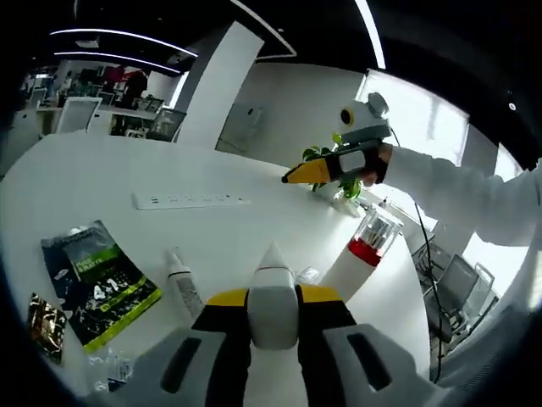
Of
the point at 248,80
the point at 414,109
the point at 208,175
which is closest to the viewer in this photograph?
the point at 208,175

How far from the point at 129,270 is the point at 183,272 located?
0.07m

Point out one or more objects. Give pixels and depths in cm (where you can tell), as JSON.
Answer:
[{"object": "green sachet", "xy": [102, 292]}, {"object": "small brown sachet", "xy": [42, 315]}, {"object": "white bottle", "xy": [273, 309], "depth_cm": 7.1}, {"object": "potted plant", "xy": [351, 188], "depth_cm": 91.4}, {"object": "white table", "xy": [85, 183]}, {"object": "white power strip", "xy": [190, 201], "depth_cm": 34.8}]

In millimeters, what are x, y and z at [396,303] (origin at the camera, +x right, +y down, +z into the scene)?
(275, 225, 285)

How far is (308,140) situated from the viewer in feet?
8.39

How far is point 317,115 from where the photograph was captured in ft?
8.06

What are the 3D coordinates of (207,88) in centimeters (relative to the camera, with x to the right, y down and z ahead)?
(-99.1, -169.4, 209.9)

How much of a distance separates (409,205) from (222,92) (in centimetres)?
314.7

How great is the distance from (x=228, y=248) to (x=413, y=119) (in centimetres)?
274.7

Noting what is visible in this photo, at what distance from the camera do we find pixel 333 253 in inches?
15.75

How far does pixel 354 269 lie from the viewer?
0.15 metres

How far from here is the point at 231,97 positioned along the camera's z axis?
2.50m

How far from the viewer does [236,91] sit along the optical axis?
2.49m

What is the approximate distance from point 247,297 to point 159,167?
489 millimetres

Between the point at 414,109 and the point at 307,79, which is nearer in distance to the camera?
the point at 414,109

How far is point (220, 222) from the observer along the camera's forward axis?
0.33m

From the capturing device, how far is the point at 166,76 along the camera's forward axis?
12.459 ft

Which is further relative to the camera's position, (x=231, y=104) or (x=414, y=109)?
(x=231, y=104)
